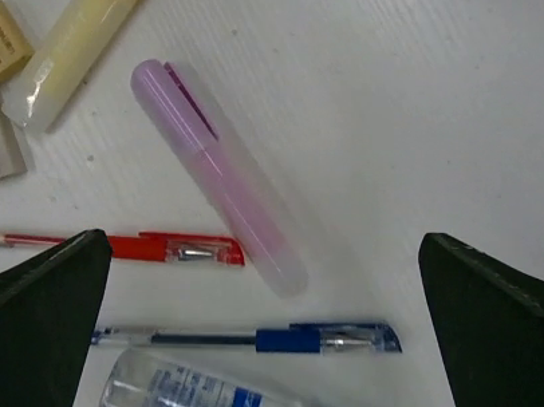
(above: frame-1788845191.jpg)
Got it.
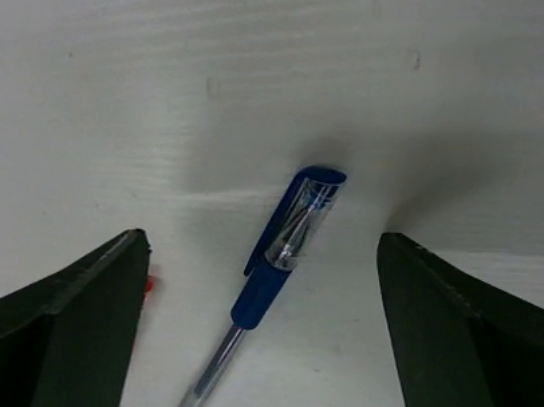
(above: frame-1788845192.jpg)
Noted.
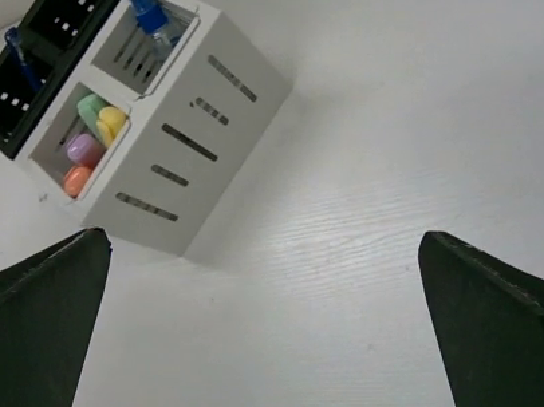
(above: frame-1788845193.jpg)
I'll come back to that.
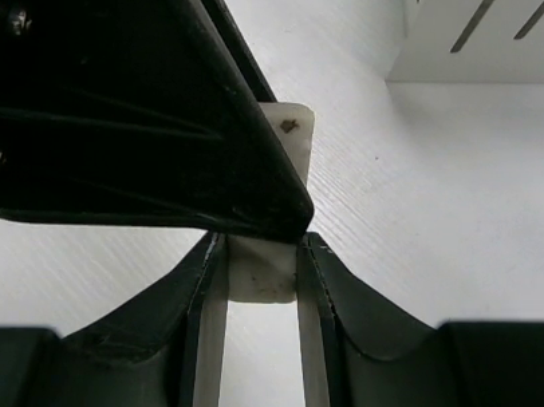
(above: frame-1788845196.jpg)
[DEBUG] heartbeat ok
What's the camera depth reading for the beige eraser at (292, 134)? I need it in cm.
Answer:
13.3 cm
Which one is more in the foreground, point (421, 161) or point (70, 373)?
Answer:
Point (70, 373)
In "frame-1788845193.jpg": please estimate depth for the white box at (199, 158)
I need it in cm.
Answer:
43.5 cm
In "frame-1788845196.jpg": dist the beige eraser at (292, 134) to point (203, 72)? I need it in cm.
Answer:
3.4 cm
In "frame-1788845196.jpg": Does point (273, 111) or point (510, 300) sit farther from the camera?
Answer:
Point (510, 300)
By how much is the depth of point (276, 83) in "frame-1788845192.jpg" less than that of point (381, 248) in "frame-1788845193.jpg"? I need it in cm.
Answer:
26.9 cm
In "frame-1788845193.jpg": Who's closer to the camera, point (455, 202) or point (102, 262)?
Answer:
Point (102, 262)
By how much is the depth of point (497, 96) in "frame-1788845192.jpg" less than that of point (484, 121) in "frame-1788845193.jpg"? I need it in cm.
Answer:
27.1 cm
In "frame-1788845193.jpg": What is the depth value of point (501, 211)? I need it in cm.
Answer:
37.4 cm
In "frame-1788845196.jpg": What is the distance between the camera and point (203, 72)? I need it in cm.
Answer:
10.5 cm
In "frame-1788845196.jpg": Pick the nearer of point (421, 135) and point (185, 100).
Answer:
Point (185, 100)
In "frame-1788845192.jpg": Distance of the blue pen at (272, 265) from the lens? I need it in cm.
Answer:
15.9 cm
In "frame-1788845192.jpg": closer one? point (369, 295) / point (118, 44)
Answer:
Point (118, 44)
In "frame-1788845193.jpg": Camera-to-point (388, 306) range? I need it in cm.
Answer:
39.2 cm
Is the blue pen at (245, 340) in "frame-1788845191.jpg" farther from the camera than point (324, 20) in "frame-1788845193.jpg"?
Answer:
No
